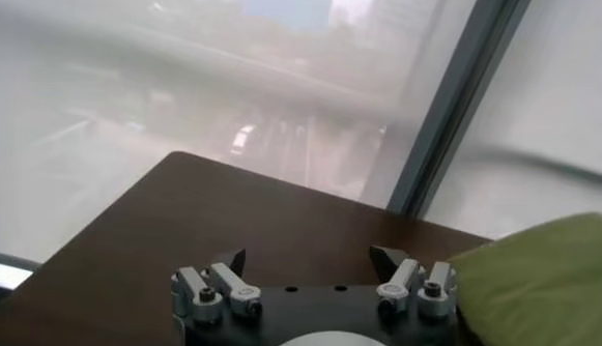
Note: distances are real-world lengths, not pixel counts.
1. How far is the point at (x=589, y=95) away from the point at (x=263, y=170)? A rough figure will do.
~29 in
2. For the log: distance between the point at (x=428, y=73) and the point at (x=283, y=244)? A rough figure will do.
~20 in
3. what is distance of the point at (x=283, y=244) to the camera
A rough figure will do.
~19 in
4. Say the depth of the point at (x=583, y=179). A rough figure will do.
~32 in
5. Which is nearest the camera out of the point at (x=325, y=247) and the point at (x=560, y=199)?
the point at (x=325, y=247)
